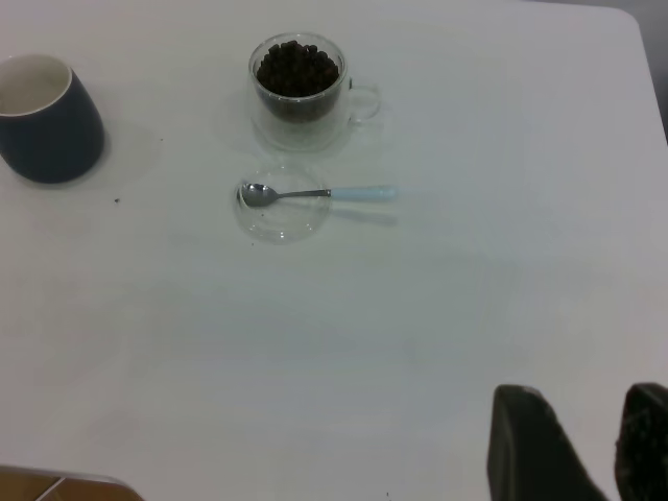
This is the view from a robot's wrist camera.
- quick q: the point at (22, 457) farther from cam than the point at (484, 257)?
= no
- The point at (525, 478) is how far from the camera? Measure in m. No need to be exact.
= 0.09
- Please tell me the depth of the point at (41, 117) as seen from the camera. Measure in m. No need to be exact.
= 0.52
- If you measured from the camera, would the point at (418, 366) or the point at (557, 31) be closer?
= point at (418, 366)
